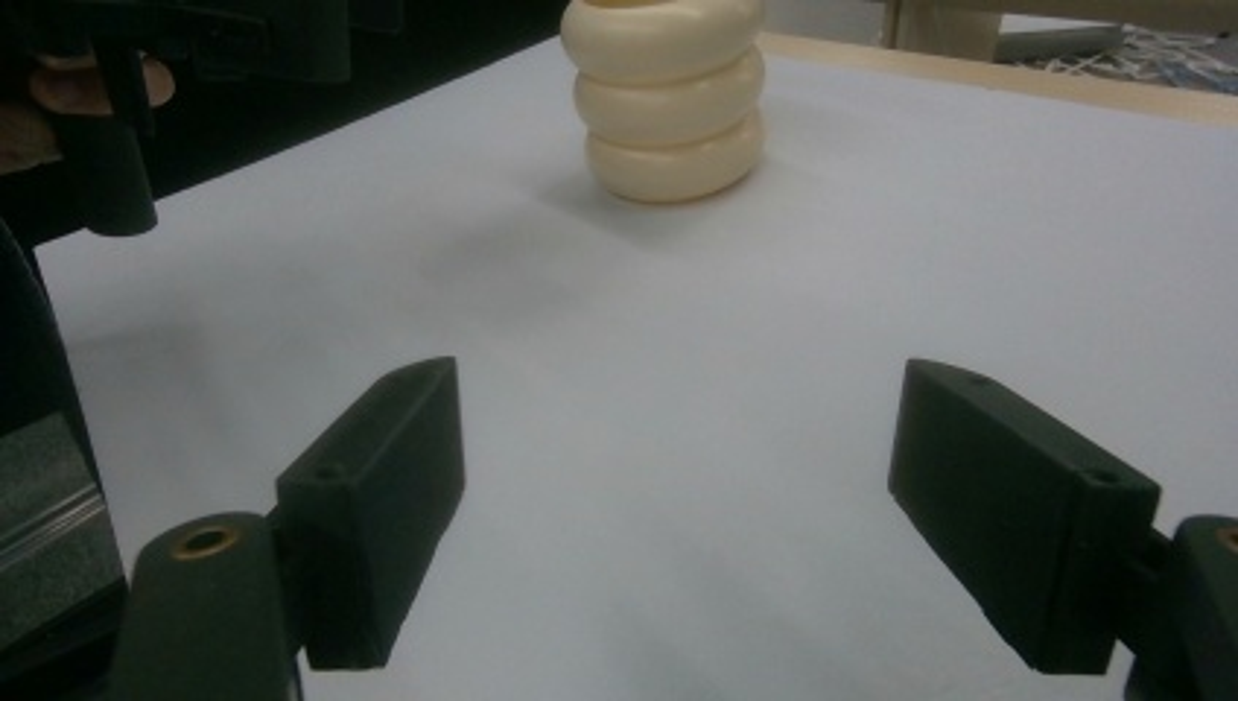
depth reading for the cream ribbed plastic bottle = 304 millimeters
